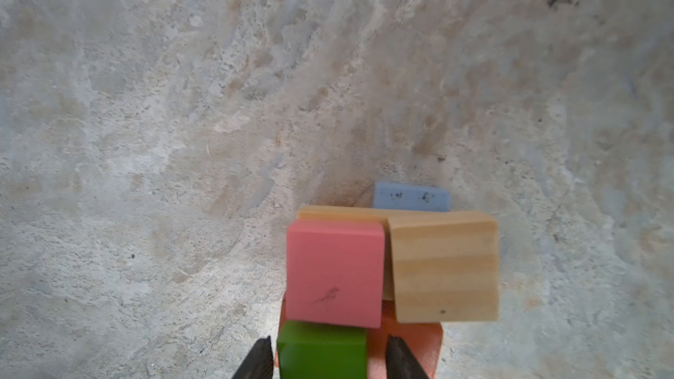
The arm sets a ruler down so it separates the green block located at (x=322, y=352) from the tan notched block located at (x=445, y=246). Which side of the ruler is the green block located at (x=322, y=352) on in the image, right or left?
left

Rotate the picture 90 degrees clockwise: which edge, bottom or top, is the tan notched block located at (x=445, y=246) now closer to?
bottom

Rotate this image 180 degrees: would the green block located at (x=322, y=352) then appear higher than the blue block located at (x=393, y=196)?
yes

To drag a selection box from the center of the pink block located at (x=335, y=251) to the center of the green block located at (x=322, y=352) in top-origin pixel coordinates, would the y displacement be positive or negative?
positive

